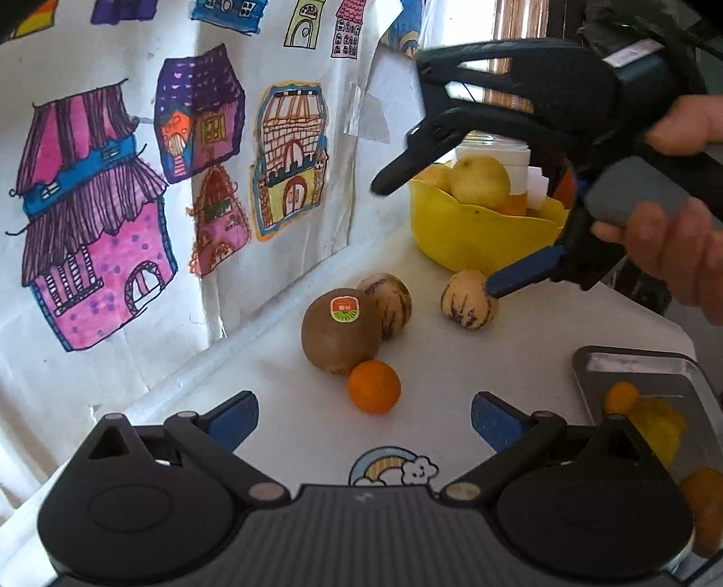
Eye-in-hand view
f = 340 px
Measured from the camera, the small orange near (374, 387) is 19.6 cm away.
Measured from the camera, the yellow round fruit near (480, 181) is 26.0 cm away.
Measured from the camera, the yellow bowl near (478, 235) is 29.8 cm away.
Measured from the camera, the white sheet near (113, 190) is 10.6 cm away.
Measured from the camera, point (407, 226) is 44.9 cm away.
